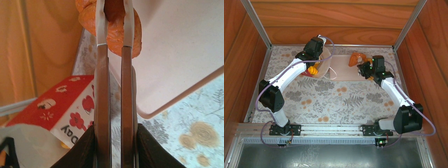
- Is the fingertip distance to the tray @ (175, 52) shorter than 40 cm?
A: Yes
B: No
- A
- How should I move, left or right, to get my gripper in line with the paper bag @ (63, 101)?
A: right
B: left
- B
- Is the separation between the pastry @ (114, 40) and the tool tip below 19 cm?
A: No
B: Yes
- B
